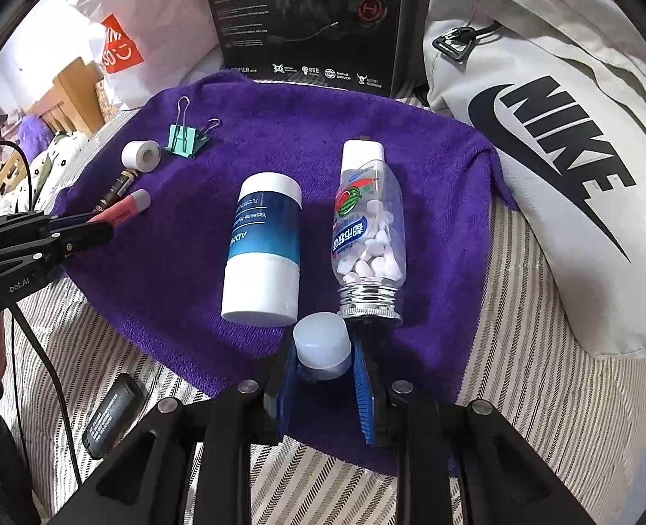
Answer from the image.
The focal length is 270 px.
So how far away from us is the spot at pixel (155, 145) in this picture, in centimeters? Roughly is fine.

That's 19 centimeters.

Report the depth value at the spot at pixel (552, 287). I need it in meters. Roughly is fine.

Depth: 0.13 meters.

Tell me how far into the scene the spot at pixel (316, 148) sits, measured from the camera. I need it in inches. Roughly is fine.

About 7 inches from the camera.

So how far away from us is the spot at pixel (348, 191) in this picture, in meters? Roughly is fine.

Roughly 0.13 meters from the viewpoint.

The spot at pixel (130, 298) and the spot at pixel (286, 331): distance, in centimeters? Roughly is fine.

Around 12 centimeters.

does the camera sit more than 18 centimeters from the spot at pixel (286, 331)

No

